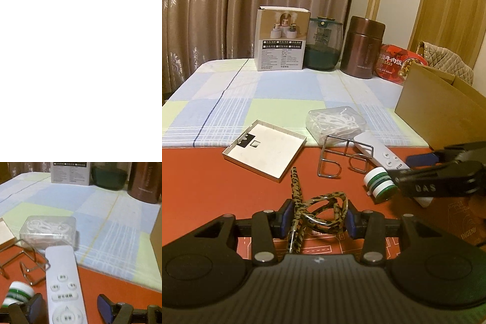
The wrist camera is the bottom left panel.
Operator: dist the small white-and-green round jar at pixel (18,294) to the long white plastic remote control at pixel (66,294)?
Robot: roughly 5.1 centimeters
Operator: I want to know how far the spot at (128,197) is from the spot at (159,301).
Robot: roughly 33.7 centimeters
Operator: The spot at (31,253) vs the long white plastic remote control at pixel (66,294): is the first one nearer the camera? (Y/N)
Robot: N
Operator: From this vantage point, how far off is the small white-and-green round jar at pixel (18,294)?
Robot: roughly 12.9 centimeters
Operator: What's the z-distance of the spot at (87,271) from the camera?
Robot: roughly 19.5 centimeters
